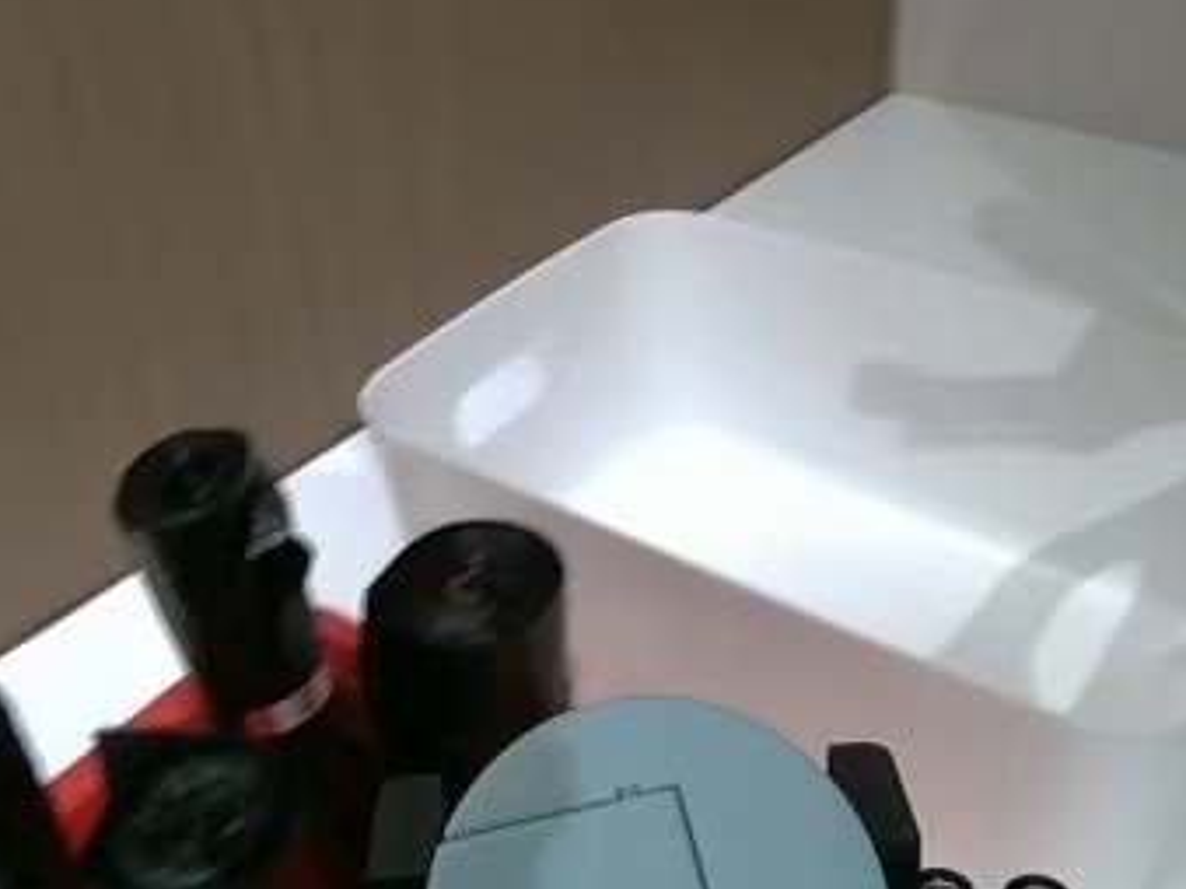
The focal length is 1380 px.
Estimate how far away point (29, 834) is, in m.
0.328
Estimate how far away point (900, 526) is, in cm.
57.8
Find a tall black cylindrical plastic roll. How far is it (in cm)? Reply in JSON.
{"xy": [467, 670], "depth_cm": 31.8}
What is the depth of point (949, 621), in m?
0.529
